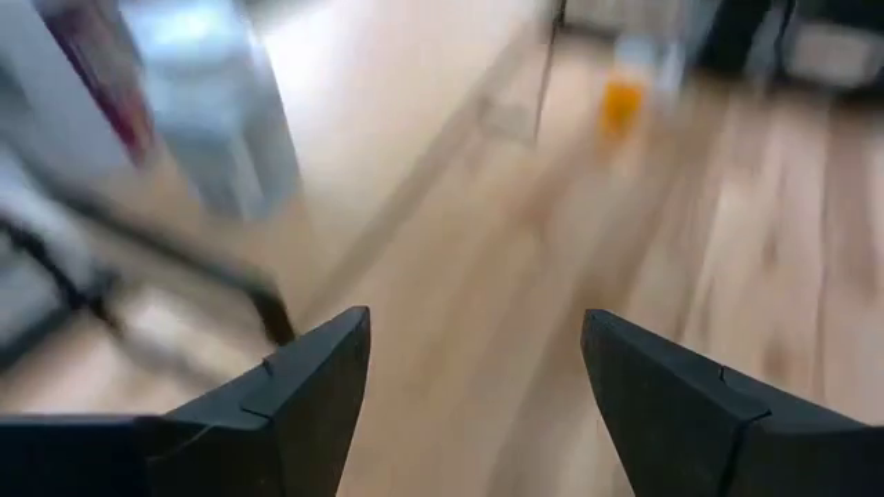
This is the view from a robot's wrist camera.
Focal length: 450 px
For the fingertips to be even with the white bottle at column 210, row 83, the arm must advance 12 cm.
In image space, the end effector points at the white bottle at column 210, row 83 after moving up.
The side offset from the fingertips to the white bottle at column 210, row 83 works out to 12 cm to the left.
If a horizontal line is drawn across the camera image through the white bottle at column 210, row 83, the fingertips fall below it.
